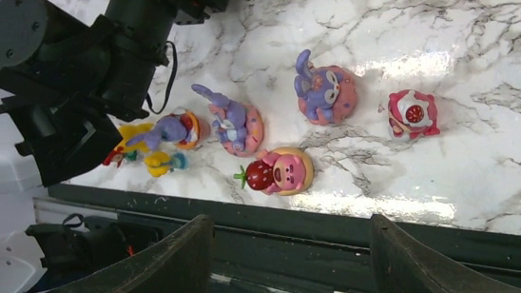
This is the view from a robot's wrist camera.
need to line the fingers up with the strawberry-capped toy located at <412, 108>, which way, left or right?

right

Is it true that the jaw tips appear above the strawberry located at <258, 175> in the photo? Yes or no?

no

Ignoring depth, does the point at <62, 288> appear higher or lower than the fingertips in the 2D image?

lower

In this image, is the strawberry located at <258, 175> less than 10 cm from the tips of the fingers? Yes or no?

no

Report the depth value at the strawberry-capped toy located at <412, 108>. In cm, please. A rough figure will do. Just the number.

28

